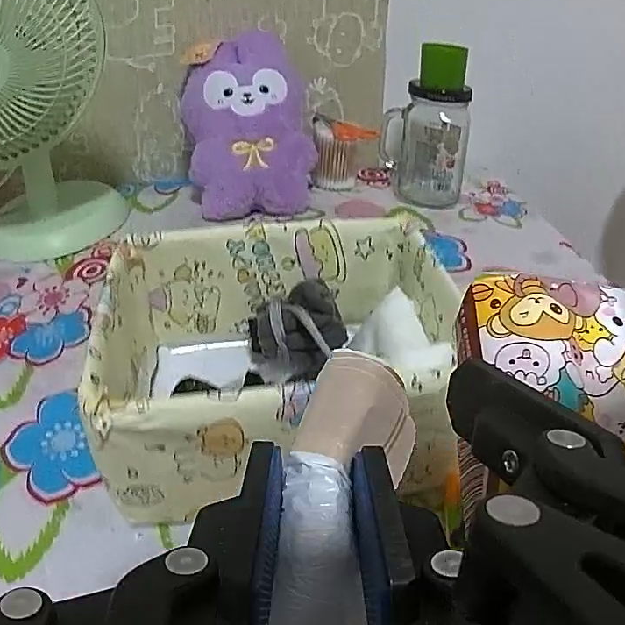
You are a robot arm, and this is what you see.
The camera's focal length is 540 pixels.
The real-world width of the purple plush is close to five inches.
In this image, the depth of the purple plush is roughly twenty-one inches.
